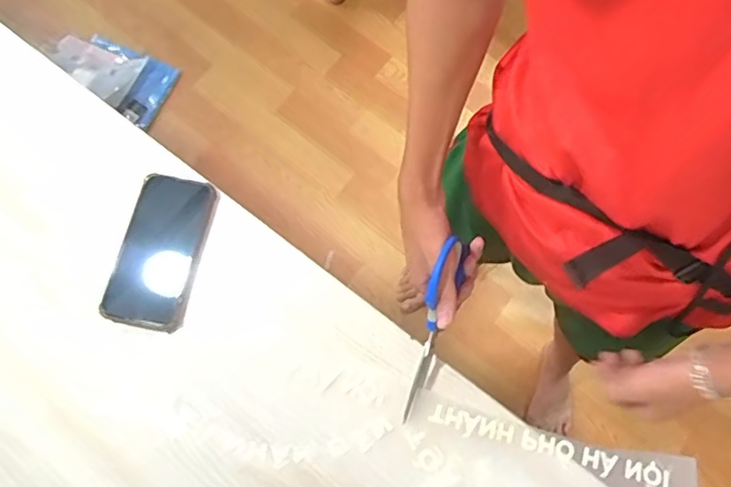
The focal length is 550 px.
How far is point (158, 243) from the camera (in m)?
0.579
